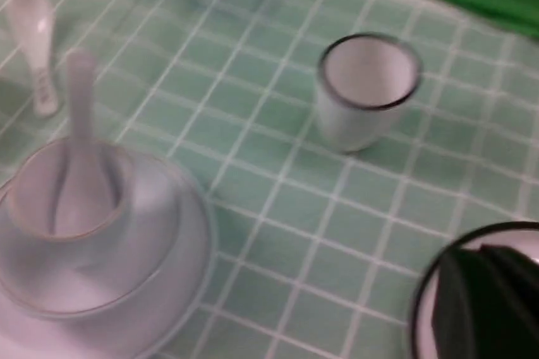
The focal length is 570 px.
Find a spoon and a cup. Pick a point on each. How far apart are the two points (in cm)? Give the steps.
Spoon: at (29, 11), depth ≈ 54.5 cm
Cup: at (369, 67), depth ≈ 45.1 cm
Difference across the image ≈ 31.3 cm
Depth difference = 54.5 − 45.1 = 9.4 cm
Distance = √(difference across the image² + depth difference²) = √(31.3² + 9.4²) = 32.7 cm
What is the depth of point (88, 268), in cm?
37.5
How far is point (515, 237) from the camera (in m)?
0.436
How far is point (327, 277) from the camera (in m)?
0.430
